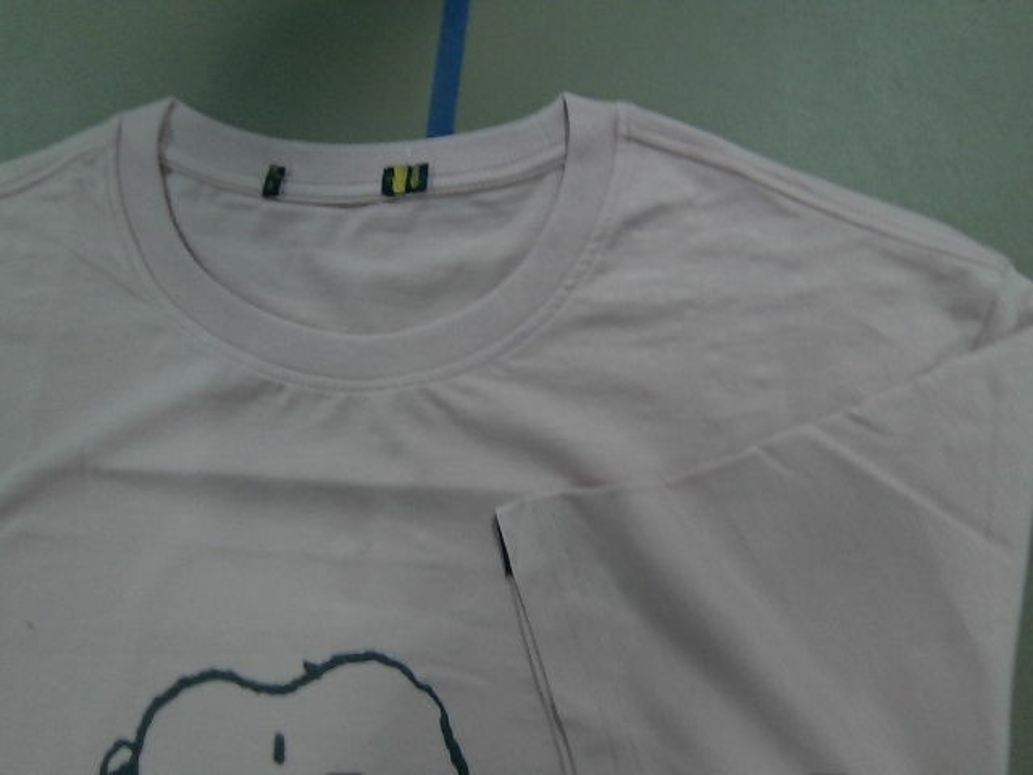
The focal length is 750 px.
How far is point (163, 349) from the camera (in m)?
0.27
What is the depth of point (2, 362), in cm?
27.5
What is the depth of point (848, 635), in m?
0.21
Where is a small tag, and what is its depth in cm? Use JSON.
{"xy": [404, 178], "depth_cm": 27.0}
